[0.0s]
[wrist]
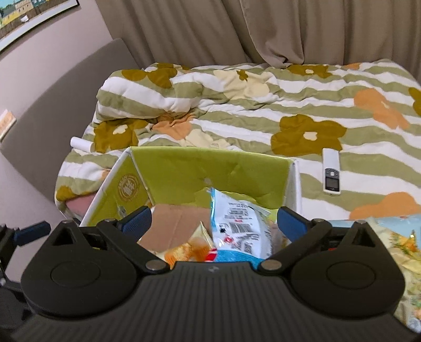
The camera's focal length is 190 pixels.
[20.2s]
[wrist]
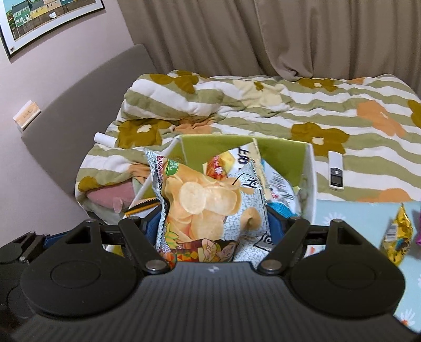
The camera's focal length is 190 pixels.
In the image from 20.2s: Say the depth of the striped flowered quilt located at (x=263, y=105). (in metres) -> 0.908m
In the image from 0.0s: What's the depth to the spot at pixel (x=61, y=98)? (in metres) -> 0.777m
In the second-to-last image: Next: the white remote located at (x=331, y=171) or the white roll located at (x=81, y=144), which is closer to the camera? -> The white remote
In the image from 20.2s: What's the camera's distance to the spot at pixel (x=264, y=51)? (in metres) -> 1.095m
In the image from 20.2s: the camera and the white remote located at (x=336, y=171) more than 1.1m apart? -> No
